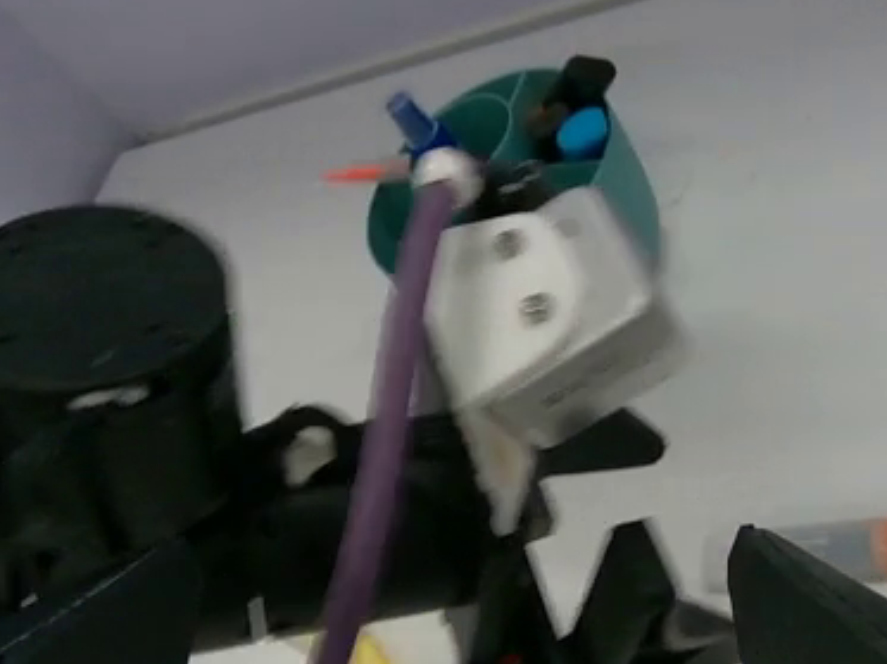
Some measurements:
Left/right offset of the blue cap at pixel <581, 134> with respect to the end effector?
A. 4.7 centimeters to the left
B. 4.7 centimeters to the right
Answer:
B
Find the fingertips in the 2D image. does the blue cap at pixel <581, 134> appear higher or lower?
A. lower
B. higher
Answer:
B
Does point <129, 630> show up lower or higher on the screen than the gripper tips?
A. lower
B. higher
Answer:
A
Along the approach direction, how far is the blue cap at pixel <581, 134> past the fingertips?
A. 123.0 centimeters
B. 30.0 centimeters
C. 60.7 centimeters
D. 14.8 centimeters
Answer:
B
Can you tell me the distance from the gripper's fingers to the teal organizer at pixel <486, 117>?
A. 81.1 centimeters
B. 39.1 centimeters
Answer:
B
